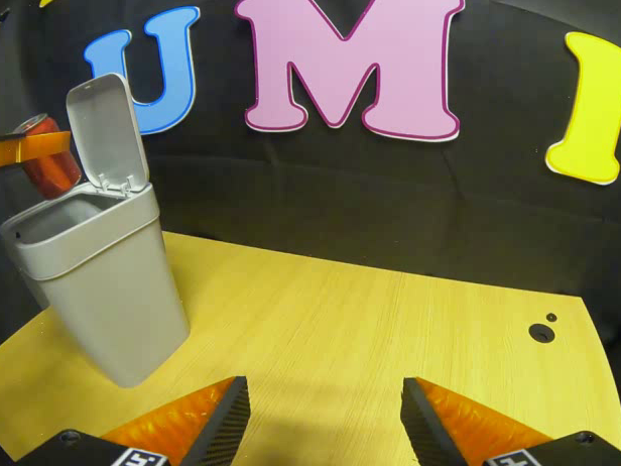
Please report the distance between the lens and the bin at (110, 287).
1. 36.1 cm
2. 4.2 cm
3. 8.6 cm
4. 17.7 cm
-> 1.
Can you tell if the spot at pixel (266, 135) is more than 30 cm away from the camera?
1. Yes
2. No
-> 1.
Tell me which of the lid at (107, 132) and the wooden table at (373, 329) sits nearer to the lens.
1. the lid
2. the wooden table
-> 1.
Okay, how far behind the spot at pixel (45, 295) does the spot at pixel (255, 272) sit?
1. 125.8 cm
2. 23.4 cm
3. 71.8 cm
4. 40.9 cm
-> 4.
